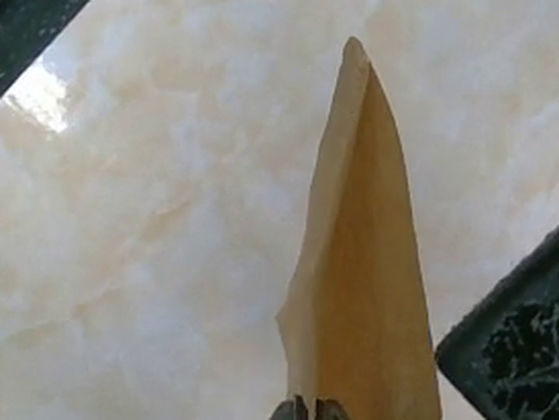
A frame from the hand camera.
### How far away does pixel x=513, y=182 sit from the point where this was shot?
13.2 in

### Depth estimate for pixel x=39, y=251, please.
10.7 in

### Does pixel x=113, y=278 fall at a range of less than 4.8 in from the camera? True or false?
false

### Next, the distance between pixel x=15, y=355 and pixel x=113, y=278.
1.6 in

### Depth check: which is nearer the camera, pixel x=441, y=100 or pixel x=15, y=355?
pixel x=15, y=355

